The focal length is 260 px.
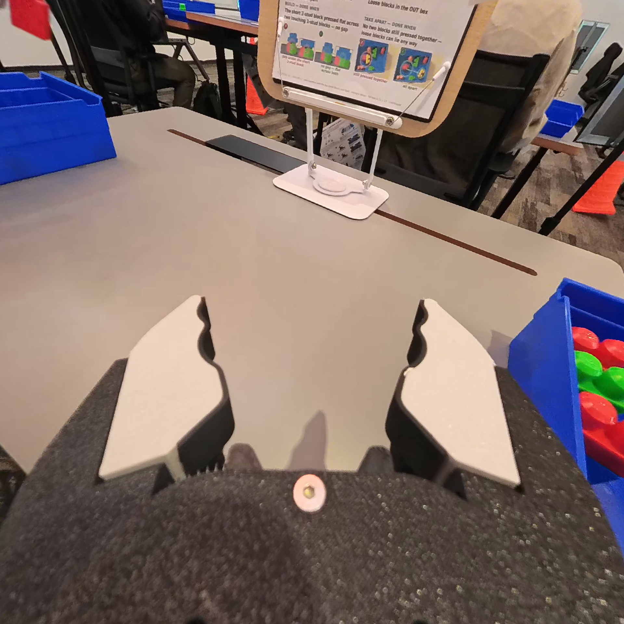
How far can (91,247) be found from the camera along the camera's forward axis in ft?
1.224

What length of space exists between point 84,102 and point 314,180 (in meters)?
0.473

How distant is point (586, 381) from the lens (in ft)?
0.789

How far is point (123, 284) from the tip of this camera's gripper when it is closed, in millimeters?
309

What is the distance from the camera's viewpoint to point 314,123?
3194 mm

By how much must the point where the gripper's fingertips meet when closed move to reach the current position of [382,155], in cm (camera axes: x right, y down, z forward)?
(30.2, -66.4, 98.6)

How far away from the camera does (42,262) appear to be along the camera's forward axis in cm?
34.3

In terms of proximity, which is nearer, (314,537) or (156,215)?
(314,537)

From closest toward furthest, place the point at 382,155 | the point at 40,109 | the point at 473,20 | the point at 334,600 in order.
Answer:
the point at 334,600 < the point at 473,20 < the point at 40,109 < the point at 382,155

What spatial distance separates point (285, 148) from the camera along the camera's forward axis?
709mm

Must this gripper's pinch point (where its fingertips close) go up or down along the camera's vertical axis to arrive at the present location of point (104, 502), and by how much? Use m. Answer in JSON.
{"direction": "down", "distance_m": 0.046}

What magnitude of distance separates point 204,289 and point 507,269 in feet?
1.631

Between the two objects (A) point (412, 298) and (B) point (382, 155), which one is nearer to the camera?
(A) point (412, 298)

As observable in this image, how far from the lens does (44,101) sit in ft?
1.845

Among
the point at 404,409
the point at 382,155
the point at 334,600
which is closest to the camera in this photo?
the point at 334,600

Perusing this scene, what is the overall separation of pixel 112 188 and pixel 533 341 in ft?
2.244

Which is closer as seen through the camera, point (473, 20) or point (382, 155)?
point (473, 20)

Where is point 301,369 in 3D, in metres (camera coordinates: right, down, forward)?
(-0.012, 0.063, 0.288)

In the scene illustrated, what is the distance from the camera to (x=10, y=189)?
1.437ft

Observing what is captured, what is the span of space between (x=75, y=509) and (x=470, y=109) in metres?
1.209

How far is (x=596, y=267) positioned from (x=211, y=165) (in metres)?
0.809

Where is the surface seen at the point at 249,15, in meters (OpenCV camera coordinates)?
(-0.446, -2.125, 1.874)

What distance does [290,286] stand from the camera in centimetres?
36.9

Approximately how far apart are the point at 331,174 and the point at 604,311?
21.34 inches

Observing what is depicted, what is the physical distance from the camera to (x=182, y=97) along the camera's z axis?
7.104ft

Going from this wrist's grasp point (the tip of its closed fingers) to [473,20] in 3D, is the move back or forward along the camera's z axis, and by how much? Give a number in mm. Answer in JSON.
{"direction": "forward", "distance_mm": 189}

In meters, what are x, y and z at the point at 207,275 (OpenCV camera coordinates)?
(-0.145, -0.051, 0.364)
